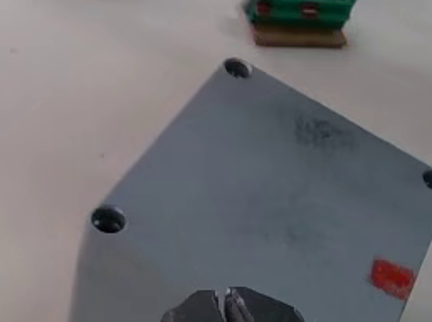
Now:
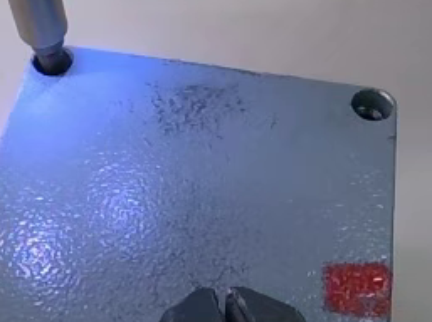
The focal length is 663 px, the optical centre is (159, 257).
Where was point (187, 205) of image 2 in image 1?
[294, 187]
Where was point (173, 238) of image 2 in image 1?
[280, 202]
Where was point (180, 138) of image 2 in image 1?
[302, 149]
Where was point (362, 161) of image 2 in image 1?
[414, 211]
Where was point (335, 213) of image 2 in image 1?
[387, 232]
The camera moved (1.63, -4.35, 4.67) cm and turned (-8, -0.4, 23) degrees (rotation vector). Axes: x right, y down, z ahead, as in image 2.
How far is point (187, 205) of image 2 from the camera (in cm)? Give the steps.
In image 1: (294, 187)
Lens distortion: small
With the camera's turn undone = (294, 187) rotated by (8, 0.4, -23) degrees = (245, 43)
Disparity in y = 43 − 205 = -162 px
Pixels from centre = 43 − 257 = -214 px
Depth = (focal length × move down − pixels from centre × move ahead) ÷ disparity = (663 × (-4.35) − (-214) × 4.67) ÷ (-162) = (-2884.05 − (-999.38)) ÷ (-162) = -1884.67 ÷ (-162) = 11.6 cm
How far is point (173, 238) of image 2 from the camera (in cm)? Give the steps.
In image 1: (280, 202)
Lens distortion: small
With the camera's turn undone = (280, 202) rotated by (8, 0.4, -23) degrees = (237, 64)
Disparity in y = 64 − 238 = -174 px
Pixels from centre = 64 − 257 = -193 px
Depth = (focal length × move down − pixels from centre × move ahead) ÷ disparity = (663 × (-4.35) − (-193) × 4.67) ÷ (-174) = (-2884.05 − (-901.31)) ÷ (-174) = -1982.74 ÷ (-174) = 11.4 cm
